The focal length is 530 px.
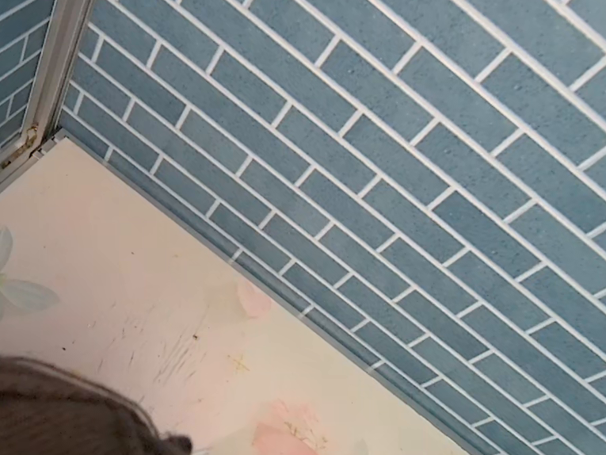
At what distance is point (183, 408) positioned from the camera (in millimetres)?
552

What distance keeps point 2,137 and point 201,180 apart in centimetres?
26.1

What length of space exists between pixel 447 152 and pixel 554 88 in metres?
0.103

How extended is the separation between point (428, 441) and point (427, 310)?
0.188 m

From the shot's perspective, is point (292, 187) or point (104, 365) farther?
point (292, 187)

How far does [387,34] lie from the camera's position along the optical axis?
533 millimetres

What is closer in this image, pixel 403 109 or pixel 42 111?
pixel 403 109

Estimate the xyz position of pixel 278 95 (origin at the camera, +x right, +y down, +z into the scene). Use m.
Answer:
(-0.033, -0.132, 0.592)

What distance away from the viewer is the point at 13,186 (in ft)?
1.852

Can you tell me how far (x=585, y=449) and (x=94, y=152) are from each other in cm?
73.4

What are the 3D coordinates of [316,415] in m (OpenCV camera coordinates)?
(0.011, 0.219, 0.662)

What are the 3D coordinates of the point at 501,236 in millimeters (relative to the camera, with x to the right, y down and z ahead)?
(204, 12, 621)

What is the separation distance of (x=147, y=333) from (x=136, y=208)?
16.6cm

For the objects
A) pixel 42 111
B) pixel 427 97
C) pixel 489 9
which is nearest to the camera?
pixel 489 9

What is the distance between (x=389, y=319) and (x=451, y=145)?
0.238 m

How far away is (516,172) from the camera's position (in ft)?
1.897

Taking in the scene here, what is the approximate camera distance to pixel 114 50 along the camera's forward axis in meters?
0.604

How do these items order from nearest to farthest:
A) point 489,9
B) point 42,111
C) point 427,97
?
point 489,9 → point 427,97 → point 42,111

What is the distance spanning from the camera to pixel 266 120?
61.0 centimetres

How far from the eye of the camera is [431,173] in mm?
601

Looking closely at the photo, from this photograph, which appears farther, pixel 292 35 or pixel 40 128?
pixel 40 128

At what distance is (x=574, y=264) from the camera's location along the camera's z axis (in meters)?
0.618

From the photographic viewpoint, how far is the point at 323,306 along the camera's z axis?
2.412 ft
